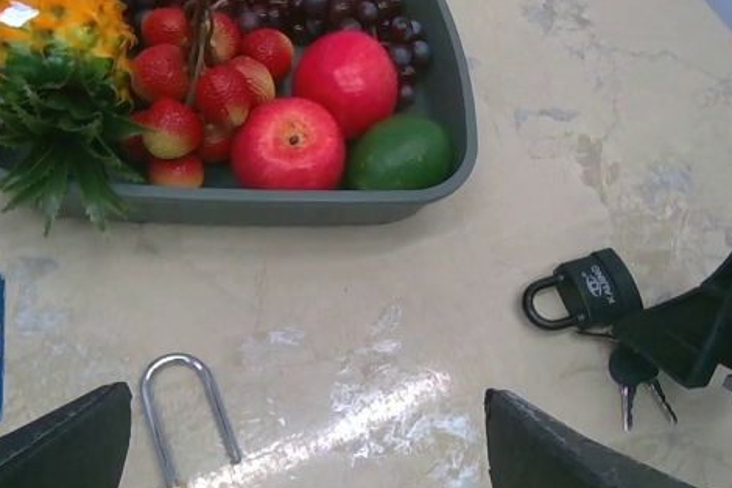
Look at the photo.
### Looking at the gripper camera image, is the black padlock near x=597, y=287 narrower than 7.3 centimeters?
Yes.

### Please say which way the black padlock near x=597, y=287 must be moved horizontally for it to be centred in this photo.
left

